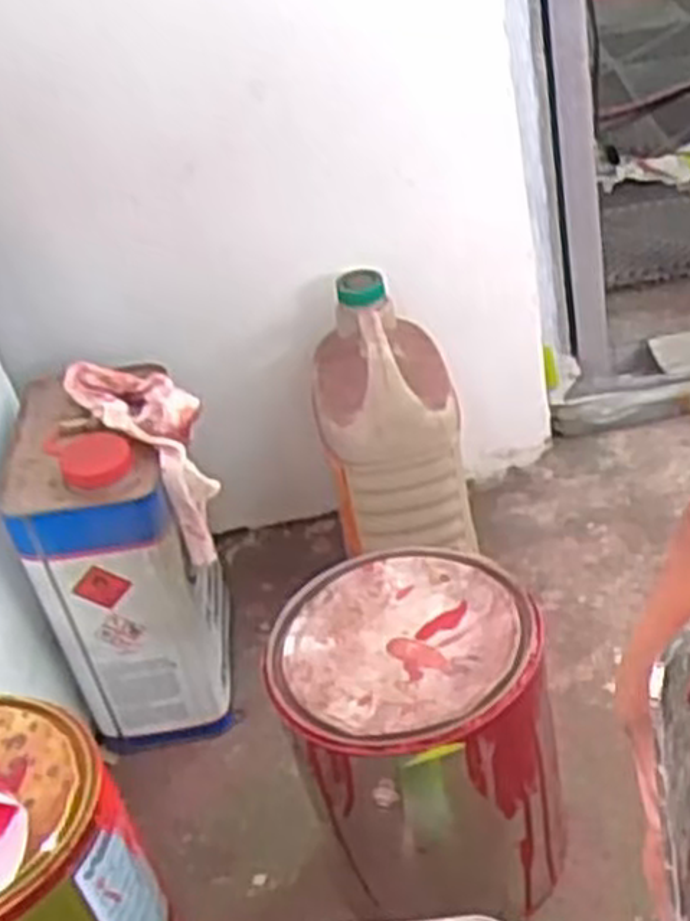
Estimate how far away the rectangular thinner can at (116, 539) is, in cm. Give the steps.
Endpoints: (39, 379), (201, 734)
Actual size ≈ 30.1 cm
Size in pixels = √((201 - 39)² + (734 - 379)²) = 390 px
Focal length ≈ 1100 px
Distance = focal length · actual size / size in pixels = 1100 · 30.1 / 390 = 84.9 cm
